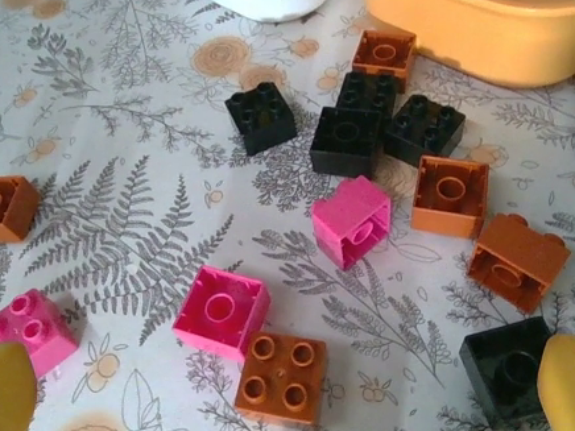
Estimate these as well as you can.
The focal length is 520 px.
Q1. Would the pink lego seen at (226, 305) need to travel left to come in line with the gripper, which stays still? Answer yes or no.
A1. no

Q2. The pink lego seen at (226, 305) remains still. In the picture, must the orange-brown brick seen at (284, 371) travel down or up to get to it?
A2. up

